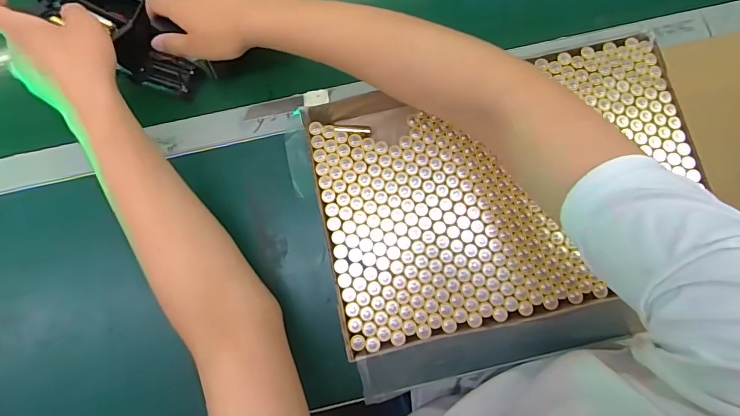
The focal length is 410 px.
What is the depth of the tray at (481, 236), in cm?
43.4
